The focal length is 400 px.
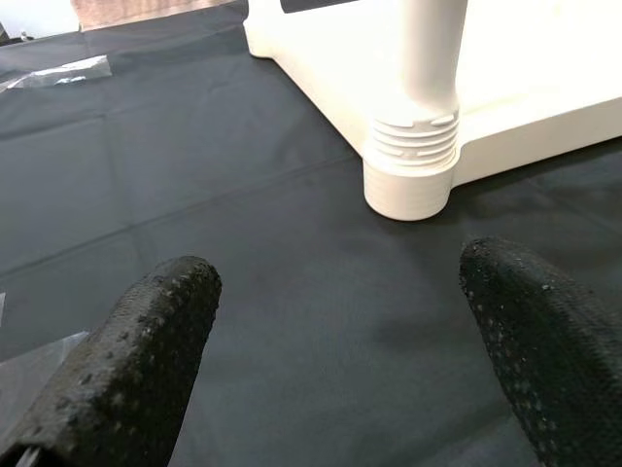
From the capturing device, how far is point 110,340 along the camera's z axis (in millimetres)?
63

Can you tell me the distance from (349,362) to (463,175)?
5.91 inches

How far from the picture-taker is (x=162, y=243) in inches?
9.95

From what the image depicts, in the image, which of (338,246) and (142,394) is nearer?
(142,394)

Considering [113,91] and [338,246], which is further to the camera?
[113,91]

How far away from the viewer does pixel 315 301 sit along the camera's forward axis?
0.210 meters

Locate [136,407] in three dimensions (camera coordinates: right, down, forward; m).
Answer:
(-0.028, 0.027, 0.060)

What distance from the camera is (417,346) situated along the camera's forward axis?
18.8 cm

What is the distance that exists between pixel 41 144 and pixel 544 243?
1.345ft

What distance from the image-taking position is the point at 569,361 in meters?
0.064

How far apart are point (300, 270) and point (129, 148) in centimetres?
21.2

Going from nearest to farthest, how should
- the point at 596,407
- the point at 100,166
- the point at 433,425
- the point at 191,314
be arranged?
the point at 596,407 → the point at 191,314 → the point at 433,425 → the point at 100,166

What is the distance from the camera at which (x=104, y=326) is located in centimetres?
6.7

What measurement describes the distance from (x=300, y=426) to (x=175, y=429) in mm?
104

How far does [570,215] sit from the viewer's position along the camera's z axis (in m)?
0.240

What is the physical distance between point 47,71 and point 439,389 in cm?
56.4

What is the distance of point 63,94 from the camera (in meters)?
0.434

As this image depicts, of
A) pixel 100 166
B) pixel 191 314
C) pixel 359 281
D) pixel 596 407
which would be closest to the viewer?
pixel 596 407

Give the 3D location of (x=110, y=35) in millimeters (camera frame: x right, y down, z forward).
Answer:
(-310, -296, 595)

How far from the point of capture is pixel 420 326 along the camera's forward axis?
0.196 meters

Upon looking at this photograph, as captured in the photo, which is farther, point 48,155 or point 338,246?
point 48,155

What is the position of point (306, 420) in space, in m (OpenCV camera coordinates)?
(-0.004, 0.080, 0.167)

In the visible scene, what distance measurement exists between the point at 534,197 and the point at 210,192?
21.9 centimetres
